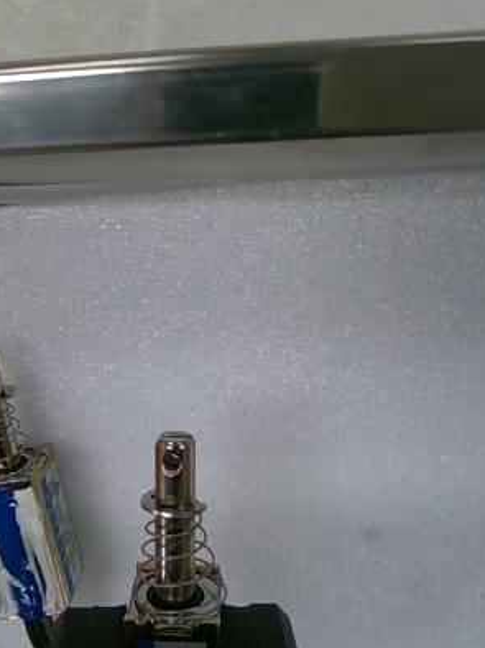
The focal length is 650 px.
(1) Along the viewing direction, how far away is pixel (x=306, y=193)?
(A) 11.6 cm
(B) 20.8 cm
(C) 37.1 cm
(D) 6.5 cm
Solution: A
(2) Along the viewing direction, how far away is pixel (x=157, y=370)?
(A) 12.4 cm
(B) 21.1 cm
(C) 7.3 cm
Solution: A
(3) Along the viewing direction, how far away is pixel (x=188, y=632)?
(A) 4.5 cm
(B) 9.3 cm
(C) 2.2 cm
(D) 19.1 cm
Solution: B
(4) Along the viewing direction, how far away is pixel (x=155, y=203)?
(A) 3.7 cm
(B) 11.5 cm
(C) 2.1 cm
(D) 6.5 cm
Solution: B
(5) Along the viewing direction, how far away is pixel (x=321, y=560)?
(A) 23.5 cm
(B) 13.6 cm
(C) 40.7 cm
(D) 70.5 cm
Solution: B
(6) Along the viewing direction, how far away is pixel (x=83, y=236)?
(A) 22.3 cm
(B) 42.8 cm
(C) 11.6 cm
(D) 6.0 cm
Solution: C
